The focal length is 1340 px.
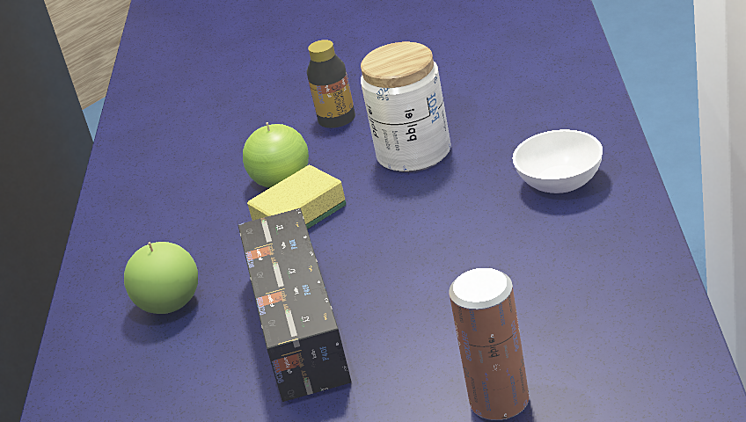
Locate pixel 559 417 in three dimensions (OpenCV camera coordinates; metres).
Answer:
(0.161, 0.179, 1.160)

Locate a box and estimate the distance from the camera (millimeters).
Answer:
(293, 306), 1245 millimeters

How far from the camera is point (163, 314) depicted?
138.4cm

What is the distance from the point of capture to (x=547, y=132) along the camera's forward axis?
4.828 ft

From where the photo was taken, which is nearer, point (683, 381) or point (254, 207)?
point (683, 381)

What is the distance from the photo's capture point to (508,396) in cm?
115.0

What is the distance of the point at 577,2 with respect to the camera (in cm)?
179.0

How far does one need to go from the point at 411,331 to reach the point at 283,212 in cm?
19.3

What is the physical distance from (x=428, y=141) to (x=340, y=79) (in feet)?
0.546

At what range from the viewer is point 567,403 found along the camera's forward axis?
1.173 m

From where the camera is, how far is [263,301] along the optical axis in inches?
49.57

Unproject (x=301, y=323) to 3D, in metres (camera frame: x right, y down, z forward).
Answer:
(-0.065, 0.102, 1.223)

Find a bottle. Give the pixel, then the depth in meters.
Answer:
(329, 86), 1.600 meters

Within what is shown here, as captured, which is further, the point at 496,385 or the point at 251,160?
the point at 251,160

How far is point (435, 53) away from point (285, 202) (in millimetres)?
391

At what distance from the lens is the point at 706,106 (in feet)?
7.223

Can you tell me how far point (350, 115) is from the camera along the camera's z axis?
163.4 centimetres

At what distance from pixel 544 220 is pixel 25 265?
0.782 m

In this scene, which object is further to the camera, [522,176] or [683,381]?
[522,176]
